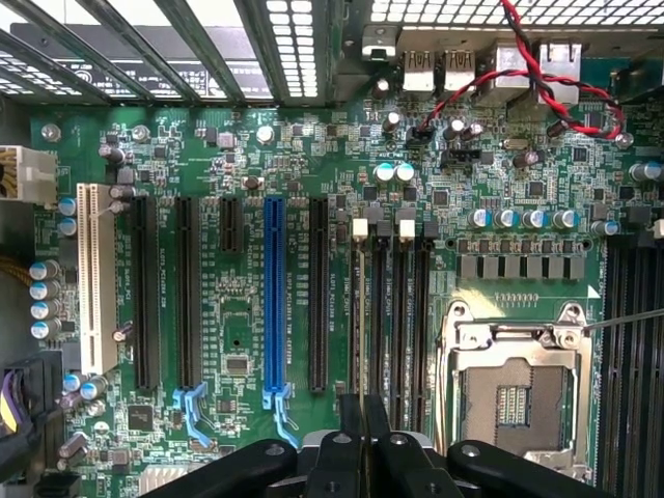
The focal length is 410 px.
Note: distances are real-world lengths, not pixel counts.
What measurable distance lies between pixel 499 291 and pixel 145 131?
0.612 ft

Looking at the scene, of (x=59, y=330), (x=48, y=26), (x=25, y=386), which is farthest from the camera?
(x=59, y=330)

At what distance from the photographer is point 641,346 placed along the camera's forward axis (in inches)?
7.85

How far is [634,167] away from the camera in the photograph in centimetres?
19.6

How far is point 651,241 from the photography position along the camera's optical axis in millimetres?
179

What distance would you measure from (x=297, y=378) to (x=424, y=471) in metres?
0.114

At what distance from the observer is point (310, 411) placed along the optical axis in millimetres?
201

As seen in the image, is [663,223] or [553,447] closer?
[663,223]

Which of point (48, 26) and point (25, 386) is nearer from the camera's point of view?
point (48, 26)

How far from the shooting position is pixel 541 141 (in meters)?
0.196

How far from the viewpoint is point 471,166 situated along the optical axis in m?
0.196

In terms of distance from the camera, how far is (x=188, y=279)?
7.52 inches

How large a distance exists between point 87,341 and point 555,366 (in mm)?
222

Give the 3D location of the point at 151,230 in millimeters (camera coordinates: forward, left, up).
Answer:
(193, 85, 11)

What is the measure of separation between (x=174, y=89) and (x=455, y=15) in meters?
0.118

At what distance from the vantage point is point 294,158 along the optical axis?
0.639 ft

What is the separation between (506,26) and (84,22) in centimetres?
19.3

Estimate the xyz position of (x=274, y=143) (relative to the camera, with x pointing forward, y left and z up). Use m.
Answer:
(0.194, 0.027, 0.052)

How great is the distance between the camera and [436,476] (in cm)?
8.9

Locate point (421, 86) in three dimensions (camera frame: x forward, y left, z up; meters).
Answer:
(0.178, -0.040, 0.073)

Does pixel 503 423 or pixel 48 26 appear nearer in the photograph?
pixel 48 26

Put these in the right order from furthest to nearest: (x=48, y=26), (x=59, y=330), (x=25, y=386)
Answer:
(x=59, y=330) > (x=25, y=386) > (x=48, y=26)
